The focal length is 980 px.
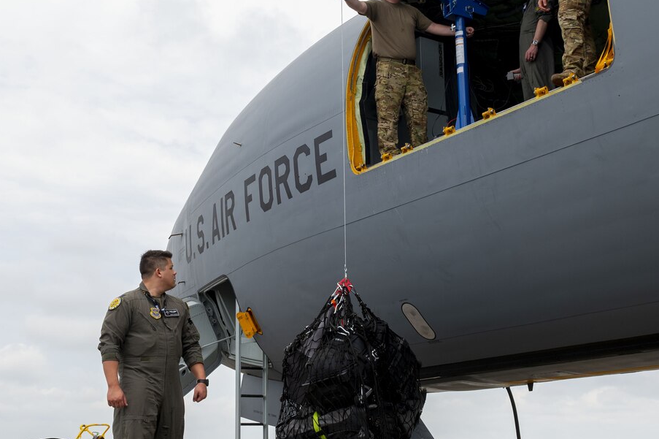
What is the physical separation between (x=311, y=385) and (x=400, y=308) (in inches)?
51.1

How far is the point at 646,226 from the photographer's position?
6144 millimetres

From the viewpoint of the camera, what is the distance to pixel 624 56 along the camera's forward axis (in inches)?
239

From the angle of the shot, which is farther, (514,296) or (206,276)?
(206,276)

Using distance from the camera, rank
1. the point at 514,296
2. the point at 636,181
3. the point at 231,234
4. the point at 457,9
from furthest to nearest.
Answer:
the point at 231,234, the point at 457,9, the point at 514,296, the point at 636,181

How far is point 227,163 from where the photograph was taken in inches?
441

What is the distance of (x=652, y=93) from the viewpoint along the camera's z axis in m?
5.90

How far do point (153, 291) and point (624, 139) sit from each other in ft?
11.0

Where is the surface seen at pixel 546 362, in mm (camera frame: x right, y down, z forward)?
(1798, 1175, 8248)

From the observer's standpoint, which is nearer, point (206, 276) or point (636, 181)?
point (636, 181)

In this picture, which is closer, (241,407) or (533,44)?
(533,44)

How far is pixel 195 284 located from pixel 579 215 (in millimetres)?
6570

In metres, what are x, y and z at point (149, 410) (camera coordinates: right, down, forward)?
(-1.20, 1.25, 6.66)

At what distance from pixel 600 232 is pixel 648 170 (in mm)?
607

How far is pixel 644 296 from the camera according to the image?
648 centimetres

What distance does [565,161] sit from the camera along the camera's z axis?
256 inches

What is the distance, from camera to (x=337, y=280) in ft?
29.5

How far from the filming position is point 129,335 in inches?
267

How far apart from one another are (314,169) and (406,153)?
1.43m

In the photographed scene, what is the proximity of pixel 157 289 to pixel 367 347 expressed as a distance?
5.67ft

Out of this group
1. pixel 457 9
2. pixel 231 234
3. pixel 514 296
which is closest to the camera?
pixel 514 296

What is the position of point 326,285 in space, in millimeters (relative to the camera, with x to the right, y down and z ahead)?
(-25, 605, 9184)

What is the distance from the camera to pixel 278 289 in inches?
392
